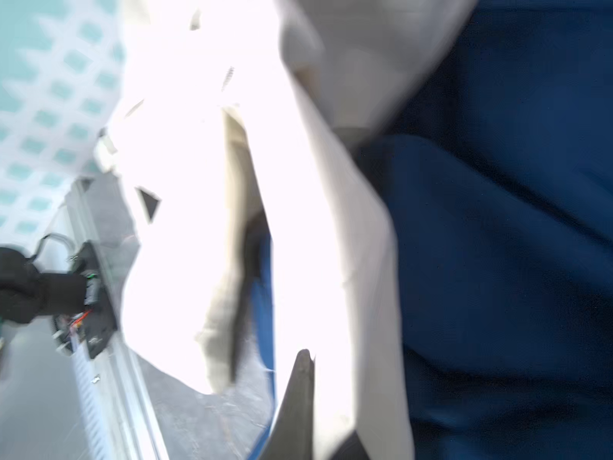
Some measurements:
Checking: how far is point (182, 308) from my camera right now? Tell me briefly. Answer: Estimated at 0.221 meters.
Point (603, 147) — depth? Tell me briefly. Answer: Estimated at 0.095 meters.
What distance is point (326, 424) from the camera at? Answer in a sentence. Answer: It's 0.063 meters away.
